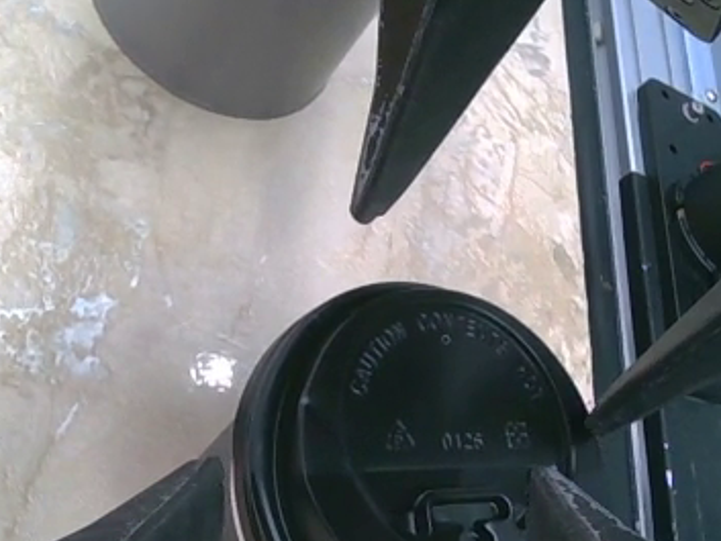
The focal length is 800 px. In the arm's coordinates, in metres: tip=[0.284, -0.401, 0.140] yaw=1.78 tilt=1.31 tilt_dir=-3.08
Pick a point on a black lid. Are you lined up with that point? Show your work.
Black lid: pixel (405, 409)
Where the gripper would land, going straight down: (357, 491)
Offset right in the image ≈ 0.011 m
Offset up in the image ≈ 0.019 m
Image right, in the arm's axes = (cos(yaw), sin(yaw)) = (cos(1.78), sin(1.78)) = (-0.208, 0.978)
Image up, in the arm's axes = (-sin(yaw), cos(yaw)) = (-0.978, -0.208)
Move = offset right * image right + offset up * image up = 0.011 * (-0.208, 0.978) + 0.019 * (-0.978, -0.208) = (-0.021, 0.007) m
New position = tip + move = (0.284, -0.401) + (-0.021, 0.007) = (0.263, -0.394) m
Distance to move = sqrt((-0.021)^2 + 0.007^2) = 0.022 m
Lined up (within 0.02 m)? 0.022 >= 0.02, so no
